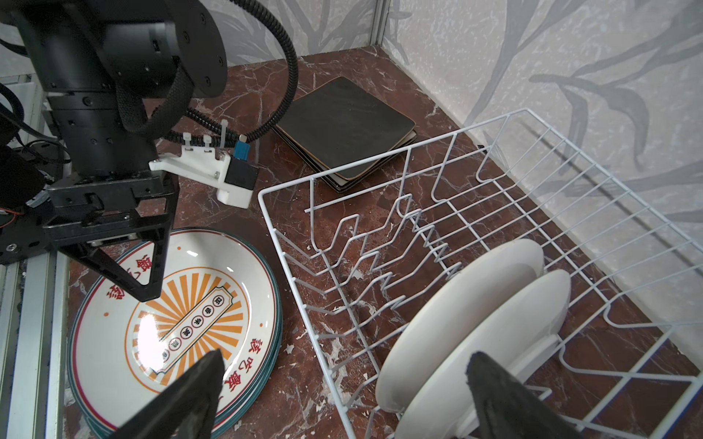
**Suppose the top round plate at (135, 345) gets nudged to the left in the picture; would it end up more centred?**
no

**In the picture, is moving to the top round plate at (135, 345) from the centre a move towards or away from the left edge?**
towards

